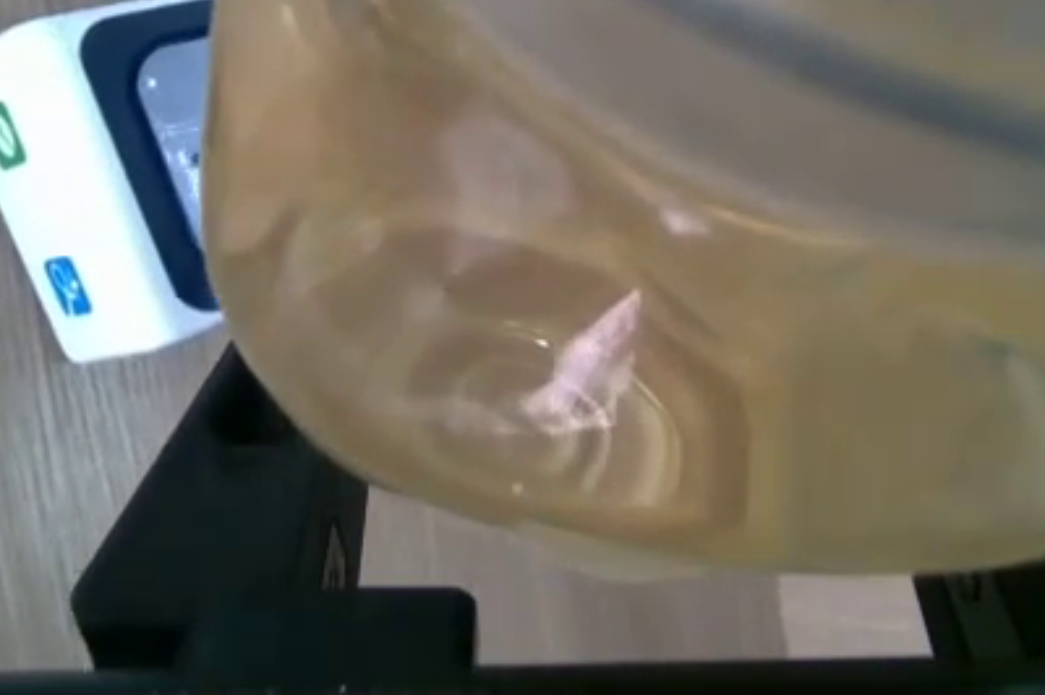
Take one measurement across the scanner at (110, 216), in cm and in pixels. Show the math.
True size ≈ 9.2 cm
Endpoints: (72, 10), (137, 354)
Apparent size = √((137 - 72)² + (354 - 10)²) = 350 px
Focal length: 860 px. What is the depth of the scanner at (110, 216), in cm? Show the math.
Distance = focal length × true size / apparent size = 860 × 9.2 / 350 = 22.6 cm
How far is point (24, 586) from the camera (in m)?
0.243
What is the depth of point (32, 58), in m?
0.217
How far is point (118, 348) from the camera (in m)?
0.235
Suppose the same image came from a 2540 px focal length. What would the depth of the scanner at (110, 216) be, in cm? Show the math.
Distance = focal length × true size / apparent size = 2540 × 9.2 / 350 = 66.8 cm
